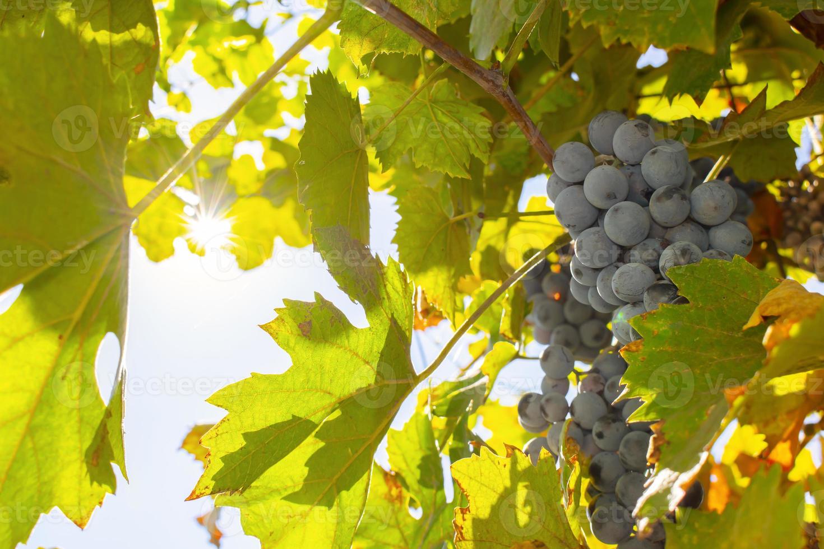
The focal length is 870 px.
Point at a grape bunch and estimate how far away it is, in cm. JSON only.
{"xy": [638, 217], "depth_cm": 33.2}
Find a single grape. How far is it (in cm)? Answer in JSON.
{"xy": [712, 203], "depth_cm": 33.1}
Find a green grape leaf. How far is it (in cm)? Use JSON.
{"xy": [693, 366], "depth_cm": 29.7}
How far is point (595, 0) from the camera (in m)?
0.305
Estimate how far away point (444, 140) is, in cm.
41.2
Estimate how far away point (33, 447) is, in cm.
36.6
